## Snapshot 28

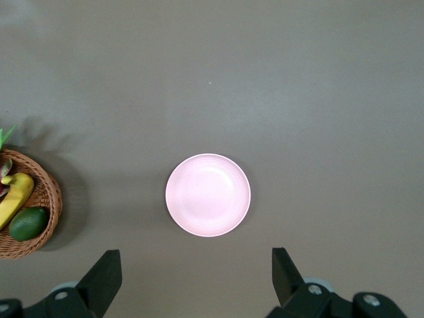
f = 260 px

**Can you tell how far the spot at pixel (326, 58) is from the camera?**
23.2in

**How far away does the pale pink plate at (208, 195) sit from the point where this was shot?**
23.9in

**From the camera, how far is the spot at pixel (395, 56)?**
23.1in

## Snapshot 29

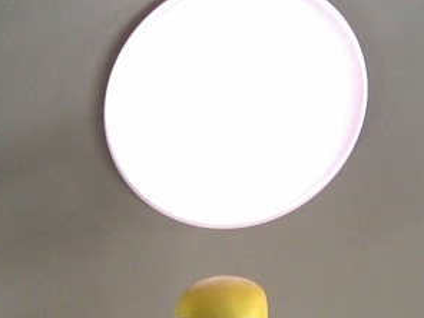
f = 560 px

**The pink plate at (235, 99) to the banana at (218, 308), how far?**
10.4in

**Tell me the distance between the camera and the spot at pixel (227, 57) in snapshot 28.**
23.2in

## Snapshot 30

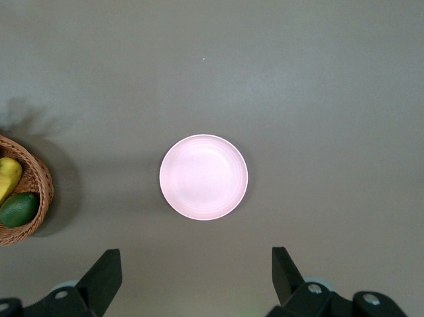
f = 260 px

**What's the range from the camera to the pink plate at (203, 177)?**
23.0in

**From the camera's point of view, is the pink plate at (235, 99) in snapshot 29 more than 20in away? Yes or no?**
no

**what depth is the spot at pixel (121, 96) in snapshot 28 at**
23.5in

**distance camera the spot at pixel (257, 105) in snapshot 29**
16.5in

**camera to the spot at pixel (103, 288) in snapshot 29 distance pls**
18.8in

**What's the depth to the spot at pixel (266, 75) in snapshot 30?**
22.0in

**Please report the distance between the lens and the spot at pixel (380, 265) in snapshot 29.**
20.8in

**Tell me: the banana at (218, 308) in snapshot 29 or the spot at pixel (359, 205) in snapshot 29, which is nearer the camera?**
the banana at (218, 308) in snapshot 29

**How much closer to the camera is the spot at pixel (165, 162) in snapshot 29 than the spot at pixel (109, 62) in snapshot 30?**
5.2in

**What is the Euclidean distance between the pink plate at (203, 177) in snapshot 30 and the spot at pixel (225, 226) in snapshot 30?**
5.3in

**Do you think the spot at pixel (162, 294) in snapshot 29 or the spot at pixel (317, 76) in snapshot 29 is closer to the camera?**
the spot at pixel (317, 76) in snapshot 29

